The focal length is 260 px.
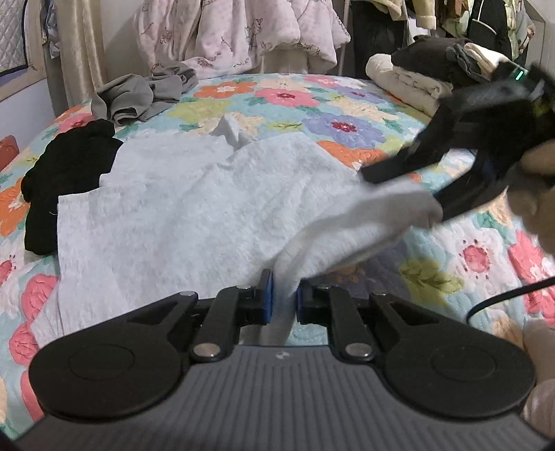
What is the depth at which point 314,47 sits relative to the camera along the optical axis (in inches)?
35.85

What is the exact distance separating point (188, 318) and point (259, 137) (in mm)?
367

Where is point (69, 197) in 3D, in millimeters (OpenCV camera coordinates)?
(-227, -20, 212)

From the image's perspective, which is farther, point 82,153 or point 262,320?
point 82,153

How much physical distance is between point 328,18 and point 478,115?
1134 millimetres

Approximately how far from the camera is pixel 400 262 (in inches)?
9.17

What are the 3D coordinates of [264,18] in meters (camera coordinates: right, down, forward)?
(-0.058, -0.719, 0.745)

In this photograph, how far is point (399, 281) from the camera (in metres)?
0.217

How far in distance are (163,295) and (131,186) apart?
14.6cm

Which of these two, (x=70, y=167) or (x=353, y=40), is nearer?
(x=70, y=167)

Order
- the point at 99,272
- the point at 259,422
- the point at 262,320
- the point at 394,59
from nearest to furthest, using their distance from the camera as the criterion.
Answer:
the point at 259,422 → the point at 262,320 → the point at 99,272 → the point at 394,59

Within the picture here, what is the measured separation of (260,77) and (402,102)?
1.520 ft

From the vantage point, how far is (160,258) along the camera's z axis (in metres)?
0.203

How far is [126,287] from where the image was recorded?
7.16 inches

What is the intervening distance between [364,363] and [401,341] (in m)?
0.013

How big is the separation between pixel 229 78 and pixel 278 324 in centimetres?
82.8

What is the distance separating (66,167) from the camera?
0.239 metres

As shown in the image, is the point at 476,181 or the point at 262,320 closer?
the point at 262,320

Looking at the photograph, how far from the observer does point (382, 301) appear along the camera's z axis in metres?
0.086

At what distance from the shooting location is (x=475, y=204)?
153mm

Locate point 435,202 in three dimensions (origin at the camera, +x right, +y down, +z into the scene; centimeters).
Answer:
(10.6, -1.0, 15.5)

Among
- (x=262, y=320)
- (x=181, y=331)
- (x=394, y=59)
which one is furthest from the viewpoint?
(x=394, y=59)

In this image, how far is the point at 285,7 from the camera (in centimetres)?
72.4
